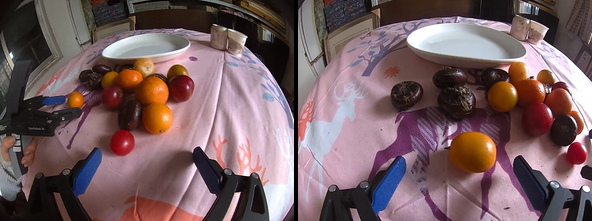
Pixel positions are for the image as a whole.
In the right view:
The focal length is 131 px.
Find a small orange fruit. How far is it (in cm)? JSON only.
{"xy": [472, 152], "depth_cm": 9.9}
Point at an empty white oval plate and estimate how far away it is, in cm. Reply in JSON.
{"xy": [467, 44], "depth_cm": 27.0}
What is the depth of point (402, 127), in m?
0.138
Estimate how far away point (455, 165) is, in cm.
10.8
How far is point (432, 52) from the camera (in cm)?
16.4
